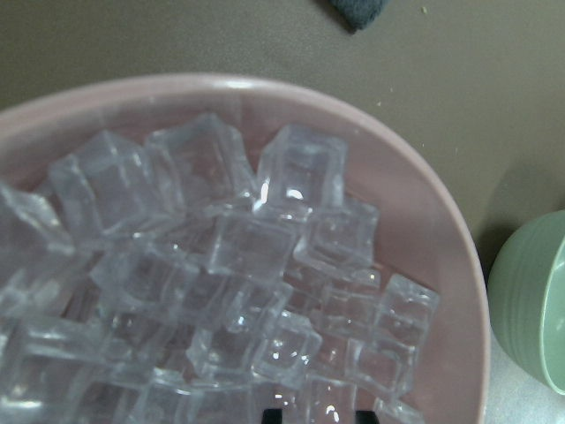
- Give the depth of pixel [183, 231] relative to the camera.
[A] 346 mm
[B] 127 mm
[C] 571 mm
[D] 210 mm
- [B] 127 mm
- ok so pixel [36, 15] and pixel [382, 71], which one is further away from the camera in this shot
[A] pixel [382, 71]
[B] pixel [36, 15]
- [A] pixel [382, 71]
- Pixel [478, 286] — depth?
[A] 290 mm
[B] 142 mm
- [B] 142 mm
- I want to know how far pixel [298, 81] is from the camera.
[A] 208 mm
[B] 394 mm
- [A] 208 mm
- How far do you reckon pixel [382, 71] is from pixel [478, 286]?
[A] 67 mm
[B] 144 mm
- [B] 144 mm
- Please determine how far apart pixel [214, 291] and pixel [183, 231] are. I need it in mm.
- 24 mm
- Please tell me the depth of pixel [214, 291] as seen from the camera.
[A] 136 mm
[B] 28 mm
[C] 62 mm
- [A] 136 mm
